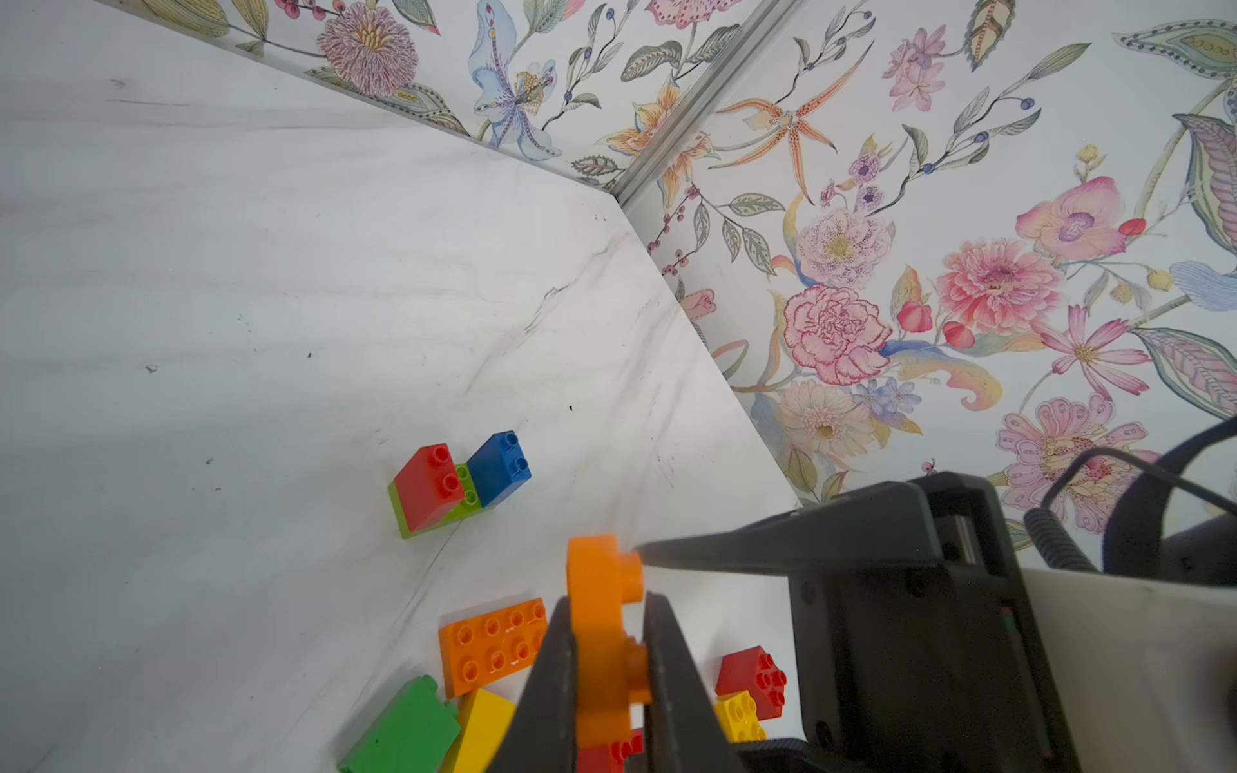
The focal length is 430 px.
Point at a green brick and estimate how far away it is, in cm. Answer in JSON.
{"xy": [406, 742], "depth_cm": 19.0}
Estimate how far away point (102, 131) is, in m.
0.25
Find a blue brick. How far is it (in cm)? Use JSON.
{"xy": [500, 471], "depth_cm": 26.6}
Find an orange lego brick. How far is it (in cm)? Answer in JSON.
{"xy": [491, 645], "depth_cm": 24.0}
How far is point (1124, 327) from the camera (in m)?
0.48
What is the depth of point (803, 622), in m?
0.14
